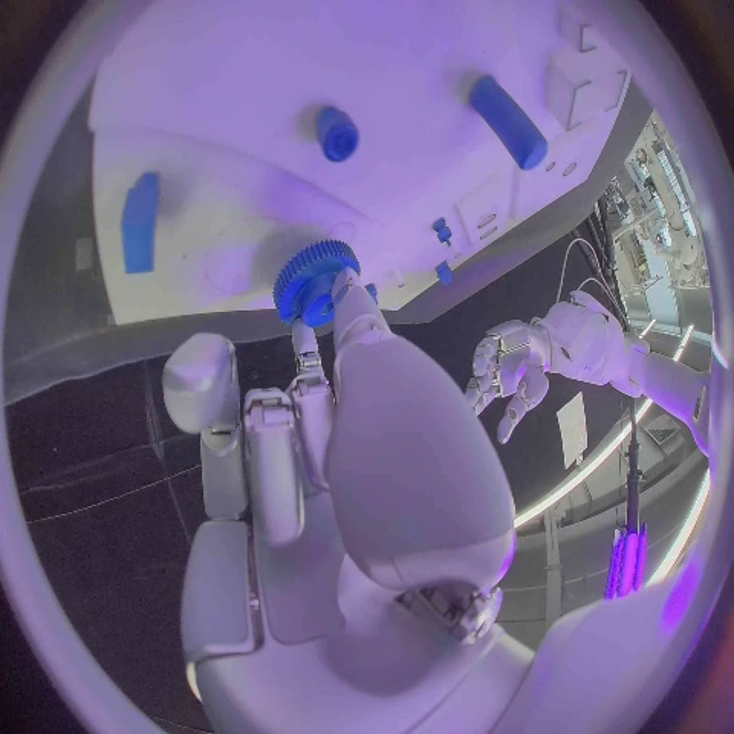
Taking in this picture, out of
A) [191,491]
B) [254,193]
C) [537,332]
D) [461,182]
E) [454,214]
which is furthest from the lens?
[191,491]

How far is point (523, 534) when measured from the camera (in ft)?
6.54

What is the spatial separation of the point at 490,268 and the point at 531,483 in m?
1.04

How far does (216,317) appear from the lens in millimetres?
151

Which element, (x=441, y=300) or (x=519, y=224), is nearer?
(x=519, y=224)

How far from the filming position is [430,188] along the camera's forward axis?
12.2 centimetres

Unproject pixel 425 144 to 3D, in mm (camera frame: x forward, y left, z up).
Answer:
(87, -37, 100)

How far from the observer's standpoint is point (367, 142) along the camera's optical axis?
0.254ft

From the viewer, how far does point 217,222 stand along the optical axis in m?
0.08

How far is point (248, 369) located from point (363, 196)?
0.69 metres

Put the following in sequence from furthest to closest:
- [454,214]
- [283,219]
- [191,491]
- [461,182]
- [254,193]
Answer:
1. [191,491]
2. [454,214]
3. [461,182]
4. [283,219]
5. [254,193]

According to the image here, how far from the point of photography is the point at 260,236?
0.10 m

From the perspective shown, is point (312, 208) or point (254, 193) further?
point (312, 208)

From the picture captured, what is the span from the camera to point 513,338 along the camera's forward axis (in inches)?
8.95

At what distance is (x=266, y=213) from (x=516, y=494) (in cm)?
134.9

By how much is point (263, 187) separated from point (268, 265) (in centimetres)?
5.7

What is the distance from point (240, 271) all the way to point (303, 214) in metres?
0.05

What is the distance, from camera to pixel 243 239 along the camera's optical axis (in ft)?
0.32

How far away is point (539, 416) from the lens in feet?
2.73

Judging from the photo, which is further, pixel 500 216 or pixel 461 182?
pixel 500 216

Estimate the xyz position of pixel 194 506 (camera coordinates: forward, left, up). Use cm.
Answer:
(45.1, 50.6, -34.5)

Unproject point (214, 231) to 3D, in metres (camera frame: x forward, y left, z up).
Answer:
(0.081, 0.075, 0.055)

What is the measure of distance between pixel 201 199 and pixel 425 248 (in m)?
0.21
